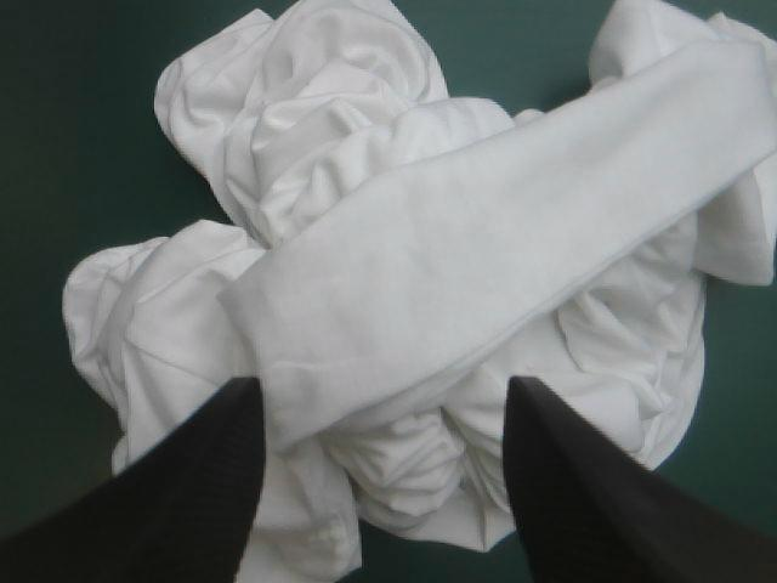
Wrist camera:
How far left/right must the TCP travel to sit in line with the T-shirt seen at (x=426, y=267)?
12 millimeters to the right

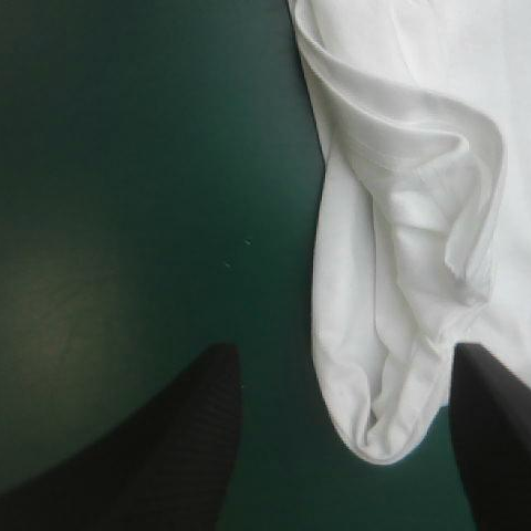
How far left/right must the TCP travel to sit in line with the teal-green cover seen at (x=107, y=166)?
101 millimeters to the left

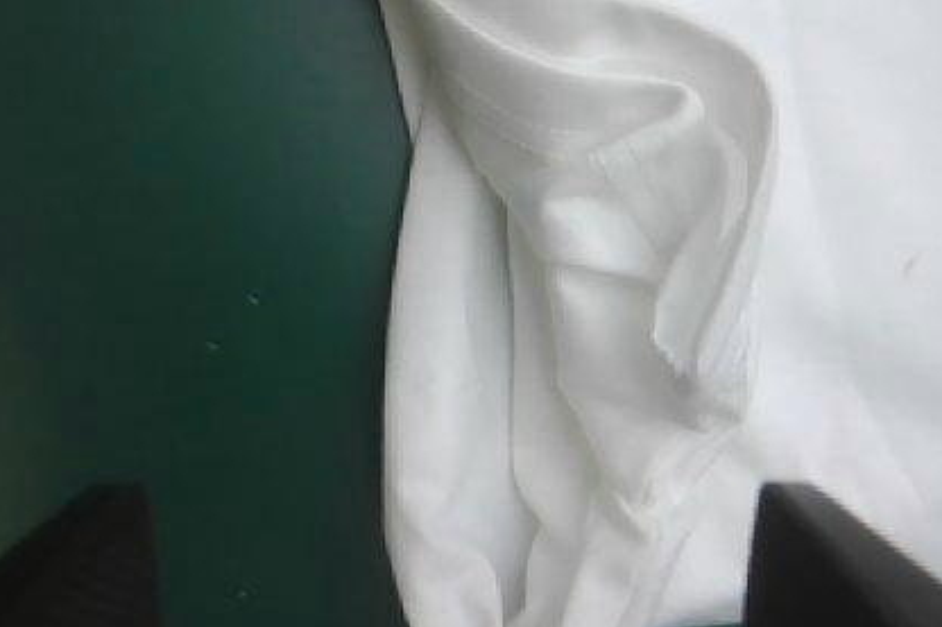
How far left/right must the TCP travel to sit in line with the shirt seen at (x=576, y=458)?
26 millimeters to the right

